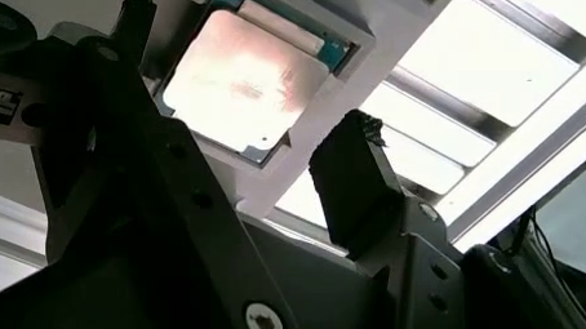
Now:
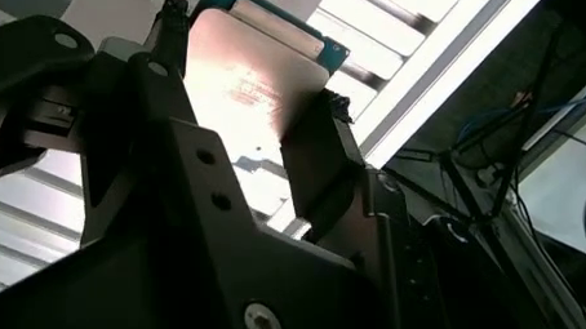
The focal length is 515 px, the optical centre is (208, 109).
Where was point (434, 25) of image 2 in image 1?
[510, 128]
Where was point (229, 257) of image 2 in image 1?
on the gripper
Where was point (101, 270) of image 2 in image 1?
on the gripper
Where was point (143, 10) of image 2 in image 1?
hidden
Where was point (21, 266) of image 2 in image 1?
out of view
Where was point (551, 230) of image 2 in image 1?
[570, 258]
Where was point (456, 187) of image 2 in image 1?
hidden
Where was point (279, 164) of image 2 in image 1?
hidden
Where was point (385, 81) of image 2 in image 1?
[438, 195]
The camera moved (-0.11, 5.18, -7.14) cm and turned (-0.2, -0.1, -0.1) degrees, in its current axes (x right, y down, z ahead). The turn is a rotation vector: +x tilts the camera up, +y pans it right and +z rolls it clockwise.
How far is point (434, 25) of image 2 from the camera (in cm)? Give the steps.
Same point in image 1: (510, 128)
Lens distortion: small
Corrected for the turn = (510, 128) rotated by (0.2, 0.1, 0.1) degrees = (511, 127)
Shift in y = 127 - 25 = 102 px
Pixels from centre = 127 - 109 = 18 px
Depth = (focal length * move down - pixels from centre * move ahead) / shift = (515 * 5.18 - 18 * (-7.14)) / 102 = (2667.7 - (-128.52)) / 102 = 2796.22 / 102 = 27.4 cm
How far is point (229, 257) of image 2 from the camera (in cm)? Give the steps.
Same point in image 1: it moves with the camera, so can't triangulate
Depth by eye: about 6.9 cm
